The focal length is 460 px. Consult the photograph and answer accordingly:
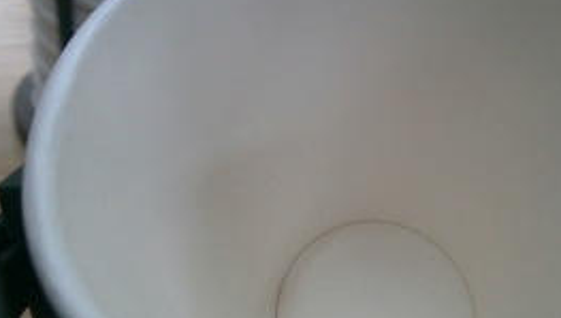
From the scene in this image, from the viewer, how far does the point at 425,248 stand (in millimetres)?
134

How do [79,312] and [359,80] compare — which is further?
[359,80]

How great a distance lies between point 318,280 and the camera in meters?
0.140

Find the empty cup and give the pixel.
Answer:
(385, 133)

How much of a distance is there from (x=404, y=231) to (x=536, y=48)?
0.071m

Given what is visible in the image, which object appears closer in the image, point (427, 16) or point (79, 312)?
point (79, 312)

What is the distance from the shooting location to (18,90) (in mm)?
253

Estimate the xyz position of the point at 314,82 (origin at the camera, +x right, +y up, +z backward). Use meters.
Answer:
(0.008, 0.018, -0.108)

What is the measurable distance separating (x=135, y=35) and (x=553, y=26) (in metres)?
0.076

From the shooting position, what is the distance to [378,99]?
0.109 metres

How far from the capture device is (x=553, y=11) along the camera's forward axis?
80 mm

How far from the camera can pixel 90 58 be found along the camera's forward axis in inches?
2.95

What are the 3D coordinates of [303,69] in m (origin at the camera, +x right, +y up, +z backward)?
(0.006, 0.021, -0.106)

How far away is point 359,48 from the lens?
0.339 ft

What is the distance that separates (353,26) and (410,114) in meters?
0.025

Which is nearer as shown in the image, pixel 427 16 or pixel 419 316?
pixel 427 16

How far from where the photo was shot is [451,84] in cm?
9.9
